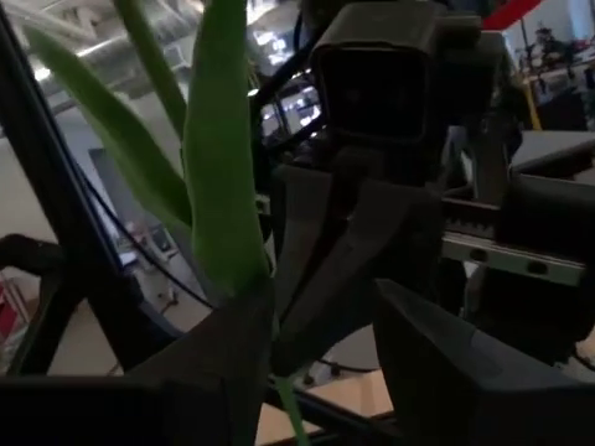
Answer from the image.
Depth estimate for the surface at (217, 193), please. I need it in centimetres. Approx. 9.2 centimetres.
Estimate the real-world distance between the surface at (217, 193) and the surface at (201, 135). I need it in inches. Approx. 0.5 inches.
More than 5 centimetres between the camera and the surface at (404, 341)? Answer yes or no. Yes.
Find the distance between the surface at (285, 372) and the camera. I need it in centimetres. Approx. 11.9 centimetres.
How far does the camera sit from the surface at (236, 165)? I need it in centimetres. Approx. 9.0 centimetres.
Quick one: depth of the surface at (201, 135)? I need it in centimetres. Approx. 8.6 centimetres.
